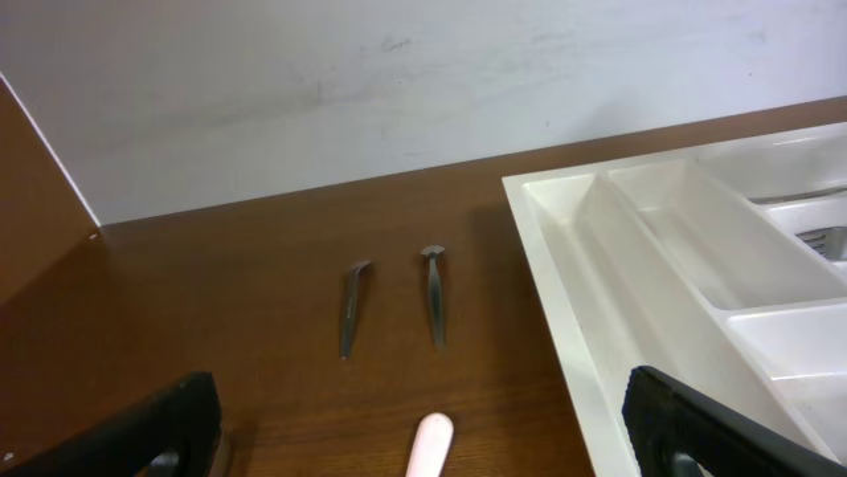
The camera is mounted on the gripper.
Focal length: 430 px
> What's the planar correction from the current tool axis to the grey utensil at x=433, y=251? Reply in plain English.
The in-plane displacement from the gripper axis to the grey utensil at x=433, y=251 amounts to 8 millimetres to the right and 128 millimetres down.
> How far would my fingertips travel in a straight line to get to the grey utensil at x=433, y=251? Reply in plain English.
Distance from the claw tips to the grey utensil at x=433, y=251 is estimated at 337 millimetres.
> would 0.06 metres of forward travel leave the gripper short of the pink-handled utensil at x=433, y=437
yes
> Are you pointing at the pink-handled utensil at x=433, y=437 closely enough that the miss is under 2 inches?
no
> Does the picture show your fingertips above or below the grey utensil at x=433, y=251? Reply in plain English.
The fingertips appear below the grey utensil at x=433, y=251 in the picture.
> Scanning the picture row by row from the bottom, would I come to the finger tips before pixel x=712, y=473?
No.
